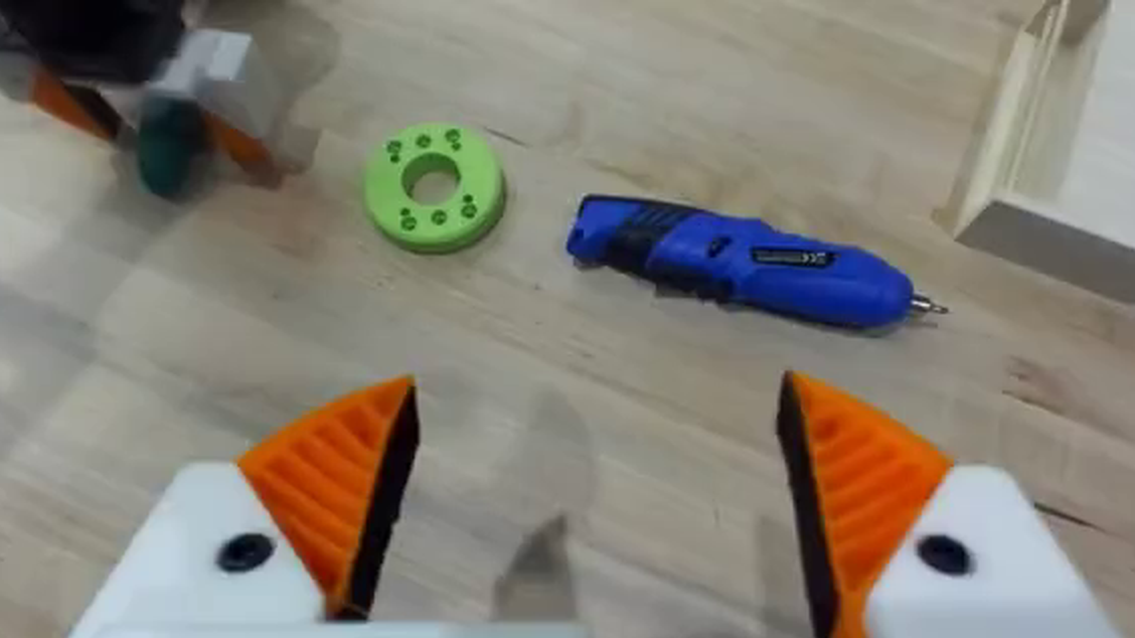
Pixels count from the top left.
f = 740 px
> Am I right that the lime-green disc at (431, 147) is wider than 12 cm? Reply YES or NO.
NO
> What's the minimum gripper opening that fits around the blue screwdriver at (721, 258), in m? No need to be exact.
0.05 m
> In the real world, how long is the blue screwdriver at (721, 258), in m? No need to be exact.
0.23 m
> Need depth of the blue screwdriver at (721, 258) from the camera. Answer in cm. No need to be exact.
43 cm
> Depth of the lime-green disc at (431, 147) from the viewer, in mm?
478 mm
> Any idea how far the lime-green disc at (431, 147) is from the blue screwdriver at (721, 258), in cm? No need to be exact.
20 cm
